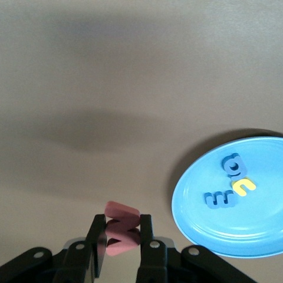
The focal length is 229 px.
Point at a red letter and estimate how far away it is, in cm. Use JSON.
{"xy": [120, 231], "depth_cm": 14.3}
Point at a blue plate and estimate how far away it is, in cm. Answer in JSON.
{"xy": [278, 230], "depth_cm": 31.7}
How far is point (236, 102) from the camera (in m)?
0.250
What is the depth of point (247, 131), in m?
0.264
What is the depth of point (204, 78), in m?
0.243
